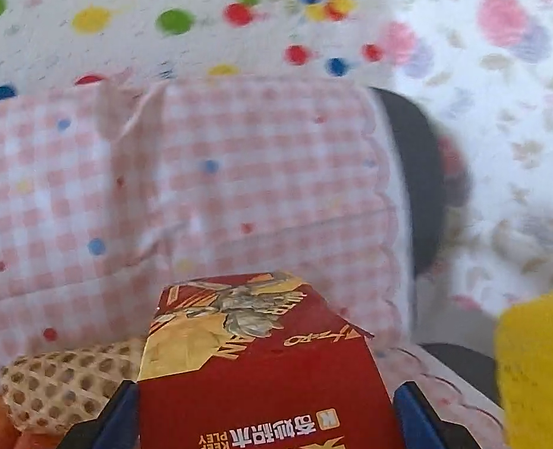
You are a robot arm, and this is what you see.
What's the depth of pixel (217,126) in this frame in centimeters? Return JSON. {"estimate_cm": 36.3}
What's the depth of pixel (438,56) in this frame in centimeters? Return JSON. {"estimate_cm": 63.2}
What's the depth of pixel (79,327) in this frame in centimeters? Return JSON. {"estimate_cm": 29.4}
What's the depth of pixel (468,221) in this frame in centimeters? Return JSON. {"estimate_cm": 64.6}
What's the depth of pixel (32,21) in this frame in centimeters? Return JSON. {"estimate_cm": 34.8}
